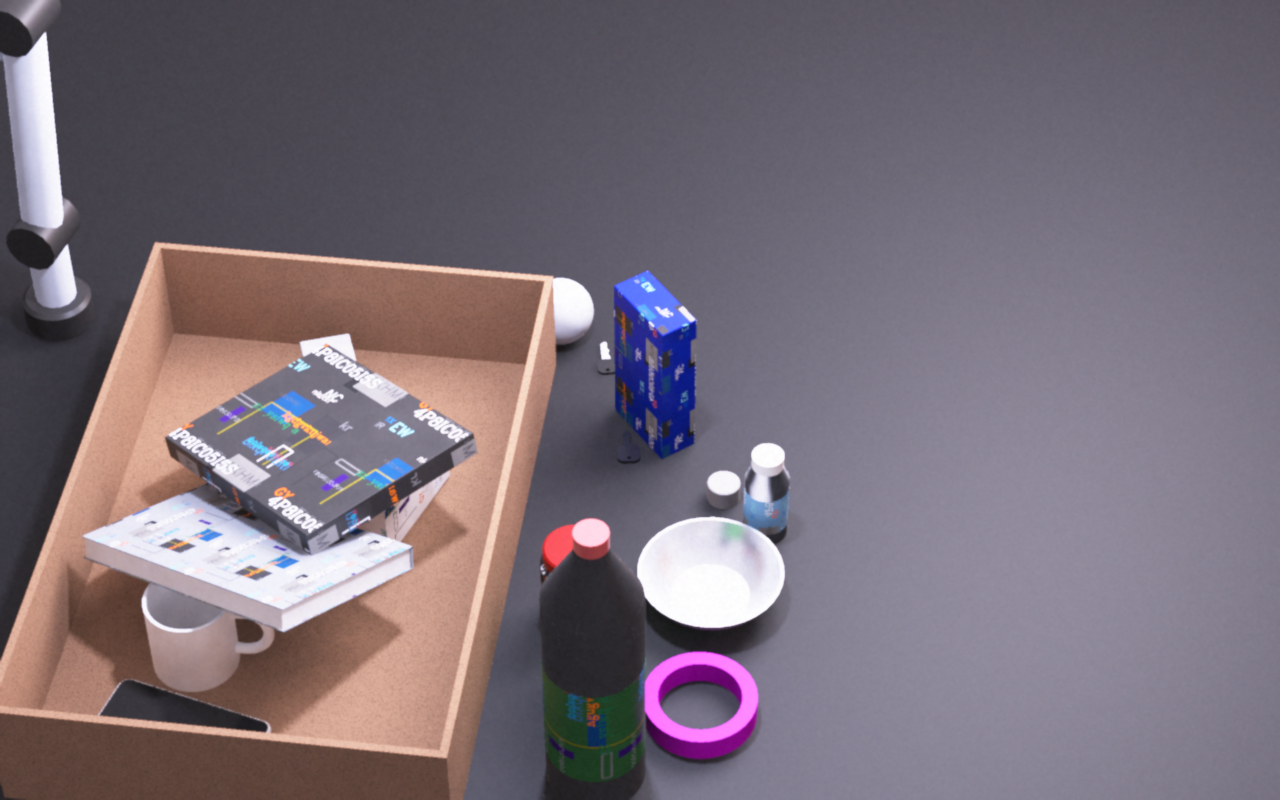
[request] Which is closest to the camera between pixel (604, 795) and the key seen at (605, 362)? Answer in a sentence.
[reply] When pixel (604, 795) and the key seen at (605, 362) are compared by distance to the camera, the closer is pixel (604, 795).
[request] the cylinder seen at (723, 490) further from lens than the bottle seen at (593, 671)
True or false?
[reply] True
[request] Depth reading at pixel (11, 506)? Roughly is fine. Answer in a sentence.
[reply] The camera is separated from pixel (11, 506) by 2.8 m.
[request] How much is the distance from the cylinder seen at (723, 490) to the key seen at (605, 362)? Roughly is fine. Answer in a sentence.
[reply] The 3D distance between the cylinder seen at (723, 490) and the key seen at (605, 362) comes to 0.2 m.
